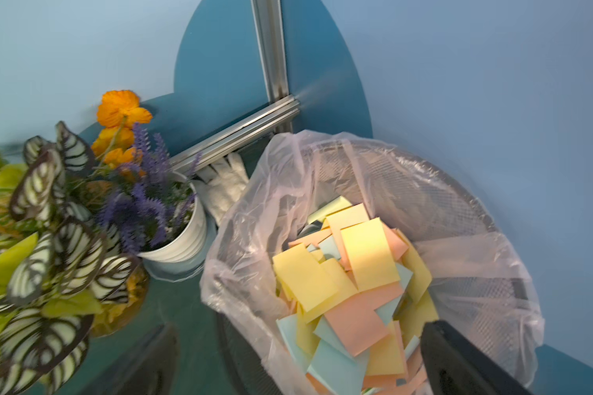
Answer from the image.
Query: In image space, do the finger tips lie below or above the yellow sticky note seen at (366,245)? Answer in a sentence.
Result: The finger tips appear below the yellow sticky note seen at (366,245) in the camera image.
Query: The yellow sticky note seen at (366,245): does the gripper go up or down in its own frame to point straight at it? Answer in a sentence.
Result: For pointing at the yellow sticky note seen at (366,245), the required vertical shift in the gripper's own frame is down.
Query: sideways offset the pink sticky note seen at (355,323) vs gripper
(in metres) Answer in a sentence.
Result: To line the gripper up with the pink sticky note seen at (355,323), it needs to move 0.064 m to the right.
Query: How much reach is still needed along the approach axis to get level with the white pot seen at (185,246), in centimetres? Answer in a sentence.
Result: The gripper's remaining advance to be level with the white pot seen at (185,246) is 27.1 cm.
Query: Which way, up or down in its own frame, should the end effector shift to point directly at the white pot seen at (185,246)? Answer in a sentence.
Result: In gripper coordinates, the vertical direction toward the white pot seen at (185,246) is down.
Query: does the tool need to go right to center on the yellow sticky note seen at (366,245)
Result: Yes.
